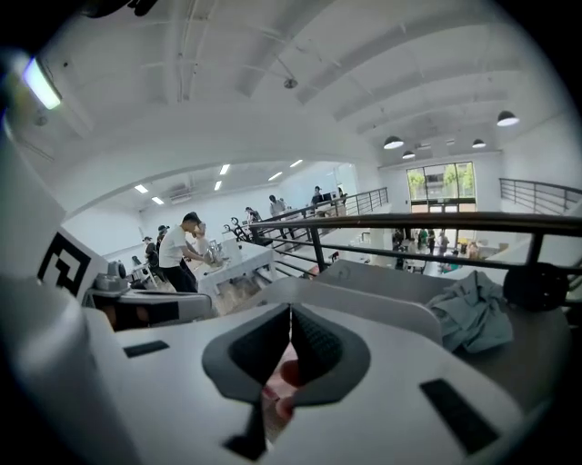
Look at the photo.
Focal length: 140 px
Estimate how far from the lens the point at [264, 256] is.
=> 1.46 m
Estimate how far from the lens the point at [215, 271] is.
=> 1.21 m
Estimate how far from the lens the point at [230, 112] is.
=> 1.89 m
